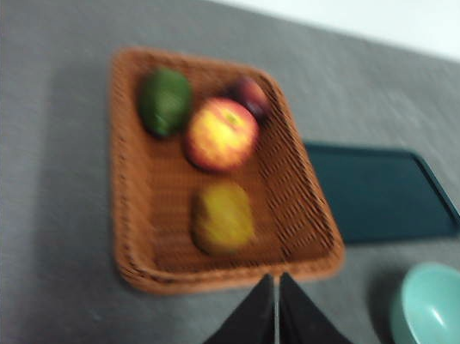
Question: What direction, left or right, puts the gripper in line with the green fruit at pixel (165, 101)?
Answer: left

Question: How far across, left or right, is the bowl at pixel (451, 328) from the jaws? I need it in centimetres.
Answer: right: 18.7 centimetres

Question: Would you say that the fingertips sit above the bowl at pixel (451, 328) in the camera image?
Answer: yes

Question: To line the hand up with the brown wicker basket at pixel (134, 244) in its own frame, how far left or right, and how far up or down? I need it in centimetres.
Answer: left: 10.6 centimetres, then down: 6.6 centimetres

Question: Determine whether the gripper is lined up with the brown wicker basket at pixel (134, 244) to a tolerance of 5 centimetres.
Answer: no

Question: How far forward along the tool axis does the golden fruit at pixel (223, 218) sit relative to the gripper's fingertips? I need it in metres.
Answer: about 0.205 metres

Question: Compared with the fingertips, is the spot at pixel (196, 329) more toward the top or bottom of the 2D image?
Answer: bottom

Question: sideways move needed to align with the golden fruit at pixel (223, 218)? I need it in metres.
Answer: left: 0.048 metres

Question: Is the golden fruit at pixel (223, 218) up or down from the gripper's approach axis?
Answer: down

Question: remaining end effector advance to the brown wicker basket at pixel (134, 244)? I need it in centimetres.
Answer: about 15.1 centimetres

